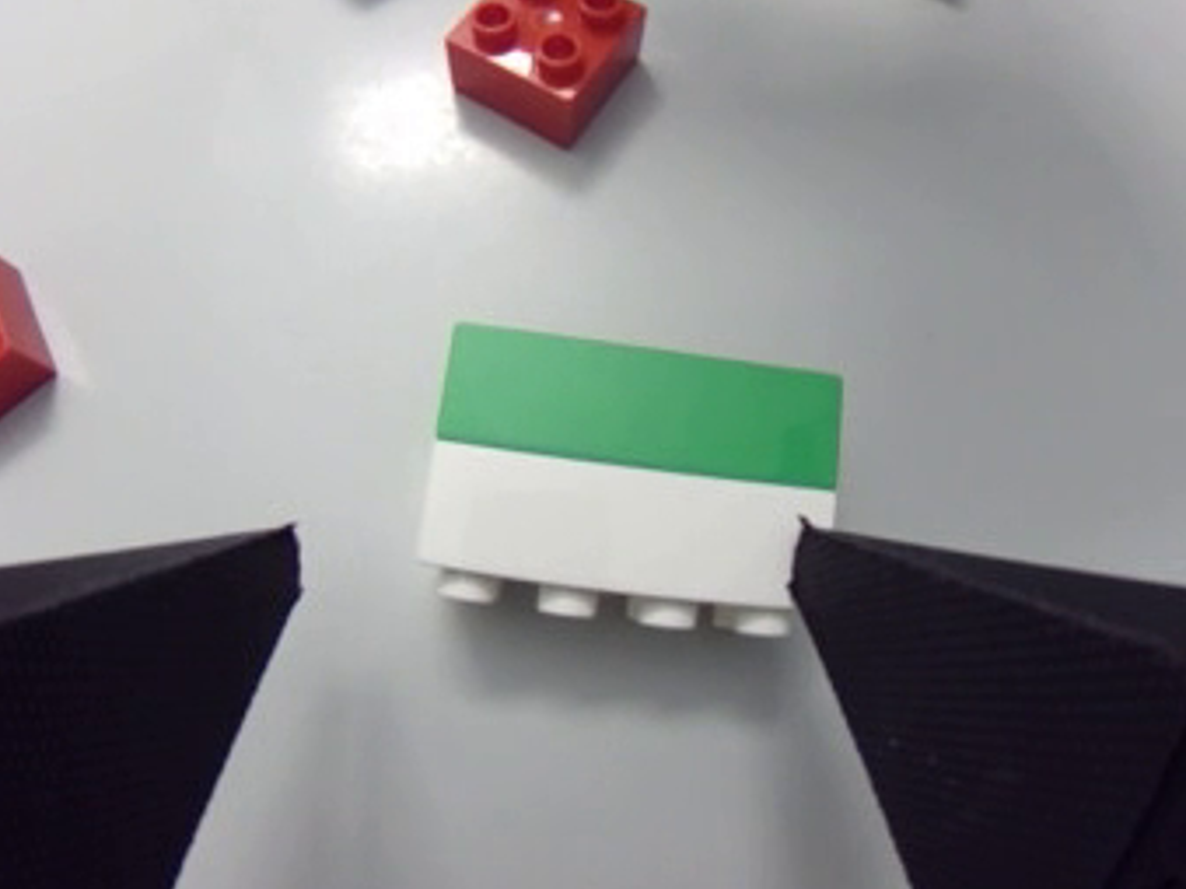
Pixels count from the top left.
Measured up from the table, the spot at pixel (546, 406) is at 3.2 cm.
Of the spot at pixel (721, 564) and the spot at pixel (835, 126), the spot at pixel (835, 126) is lower.
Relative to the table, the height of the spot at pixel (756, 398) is 3.2 cm.
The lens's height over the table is 15.0 cm.
